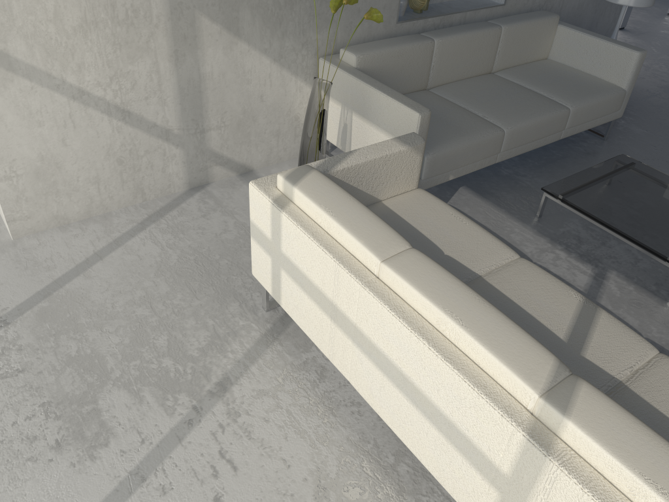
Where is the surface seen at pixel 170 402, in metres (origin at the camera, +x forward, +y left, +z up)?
(2.01, 0.57, -0.53)

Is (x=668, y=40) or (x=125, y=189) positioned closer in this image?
(x=125, y=189)

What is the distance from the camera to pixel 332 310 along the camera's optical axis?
185cm

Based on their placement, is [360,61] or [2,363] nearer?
[2,363]

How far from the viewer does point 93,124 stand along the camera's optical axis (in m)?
2.59

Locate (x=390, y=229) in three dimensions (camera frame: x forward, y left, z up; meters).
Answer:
(1.77, -0.17, 0.06)

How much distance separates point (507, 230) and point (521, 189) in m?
0.44

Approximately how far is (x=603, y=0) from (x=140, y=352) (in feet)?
13.9

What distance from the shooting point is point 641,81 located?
476 cm

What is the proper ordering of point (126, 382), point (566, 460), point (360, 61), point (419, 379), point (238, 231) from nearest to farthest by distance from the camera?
point (566, 460)
point (419, 379)
point (126, 382)
point (238, 231)
point (360, 61)

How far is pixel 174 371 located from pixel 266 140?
1539 mm

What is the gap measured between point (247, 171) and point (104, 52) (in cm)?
102

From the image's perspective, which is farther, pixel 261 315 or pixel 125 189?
pixel 125 189

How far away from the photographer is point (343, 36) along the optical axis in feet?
10.3

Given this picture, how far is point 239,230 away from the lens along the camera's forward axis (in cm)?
282

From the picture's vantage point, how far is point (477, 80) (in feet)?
11.6

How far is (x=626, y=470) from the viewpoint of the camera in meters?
1.17

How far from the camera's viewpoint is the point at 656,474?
1.16 m

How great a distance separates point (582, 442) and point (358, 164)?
4.30ft

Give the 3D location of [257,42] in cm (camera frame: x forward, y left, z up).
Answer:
(286, 38, 103)

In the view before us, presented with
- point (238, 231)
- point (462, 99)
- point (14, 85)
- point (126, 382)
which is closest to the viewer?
point (126, 382)

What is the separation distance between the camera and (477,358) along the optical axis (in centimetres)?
144

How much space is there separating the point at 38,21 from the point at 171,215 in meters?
1.01
